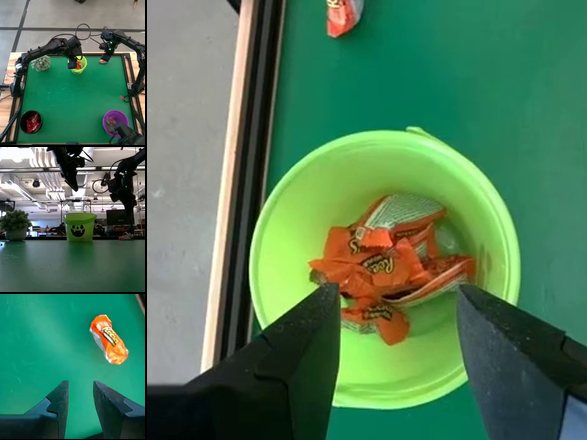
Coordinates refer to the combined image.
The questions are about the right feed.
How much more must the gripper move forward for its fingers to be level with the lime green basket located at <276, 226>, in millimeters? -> 137 mm.
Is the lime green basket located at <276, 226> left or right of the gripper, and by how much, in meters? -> Left by 0.063 m.
